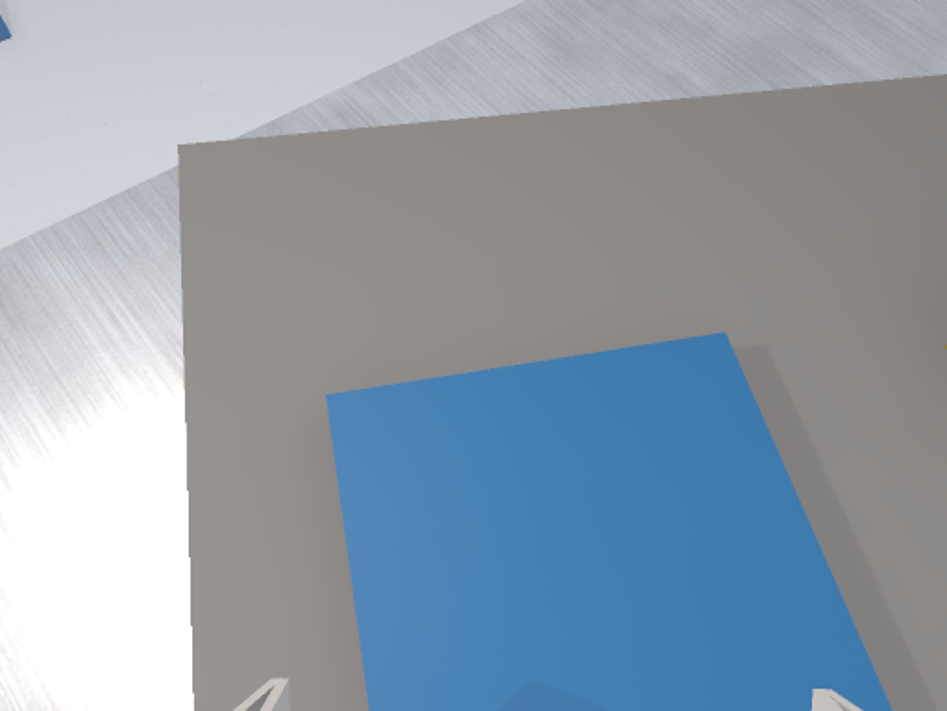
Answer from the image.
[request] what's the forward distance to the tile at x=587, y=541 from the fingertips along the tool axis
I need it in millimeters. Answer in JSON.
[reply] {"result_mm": 47}
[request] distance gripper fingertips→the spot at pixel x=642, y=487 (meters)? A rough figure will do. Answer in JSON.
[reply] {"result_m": 0.06}
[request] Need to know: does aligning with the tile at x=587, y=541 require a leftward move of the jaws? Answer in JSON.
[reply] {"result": false}
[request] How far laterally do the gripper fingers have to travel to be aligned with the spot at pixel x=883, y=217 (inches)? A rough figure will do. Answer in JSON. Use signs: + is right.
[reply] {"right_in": 4}
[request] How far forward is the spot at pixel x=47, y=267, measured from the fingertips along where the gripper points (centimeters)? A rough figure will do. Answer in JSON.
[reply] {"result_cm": 9}
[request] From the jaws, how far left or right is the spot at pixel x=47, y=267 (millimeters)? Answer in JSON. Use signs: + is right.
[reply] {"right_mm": -125}
